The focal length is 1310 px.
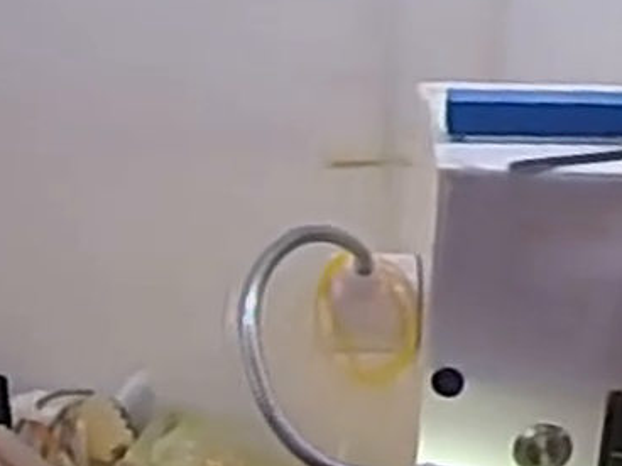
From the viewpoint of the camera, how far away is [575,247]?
441 millimetres

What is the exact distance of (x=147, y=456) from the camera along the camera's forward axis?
71.5 centimetres

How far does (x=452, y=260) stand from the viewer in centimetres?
44.7

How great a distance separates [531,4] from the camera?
2.378 ft

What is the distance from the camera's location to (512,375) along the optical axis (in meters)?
0.462

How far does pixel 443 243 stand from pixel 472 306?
27 millimetres

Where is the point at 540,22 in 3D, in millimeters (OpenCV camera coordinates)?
(125, -114, 728)

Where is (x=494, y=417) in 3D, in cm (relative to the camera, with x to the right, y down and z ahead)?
(6.6, 6.7, 46.8)

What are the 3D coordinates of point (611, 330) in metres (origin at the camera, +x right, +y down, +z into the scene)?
(0.103, 0.034, 0.447)

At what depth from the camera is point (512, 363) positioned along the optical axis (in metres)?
0.460

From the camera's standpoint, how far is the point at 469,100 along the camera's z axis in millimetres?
456

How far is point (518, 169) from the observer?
1.426ft

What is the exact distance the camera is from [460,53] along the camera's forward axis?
0.731 meters
